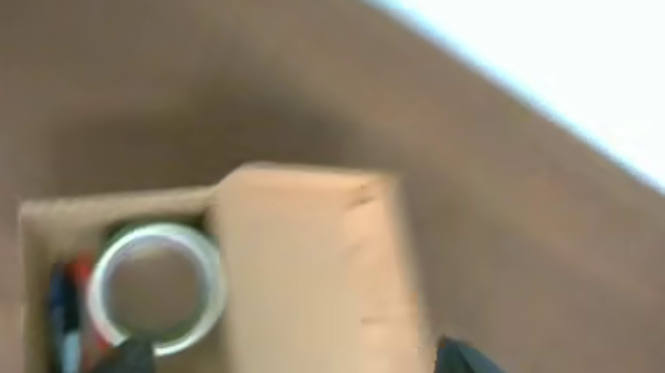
camera-to-tape roll at <156, 289> distance:
19in
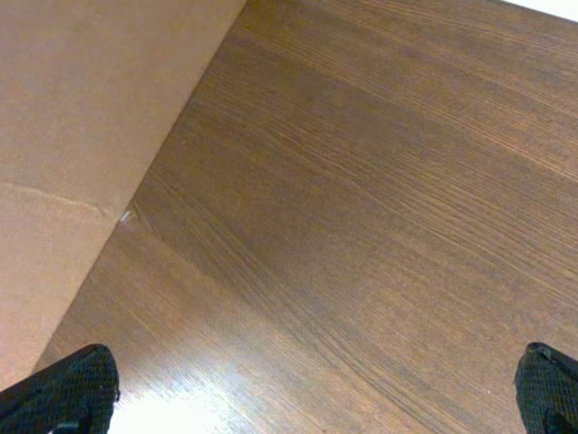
camera-to-surface at <209, 50> distance:
21in
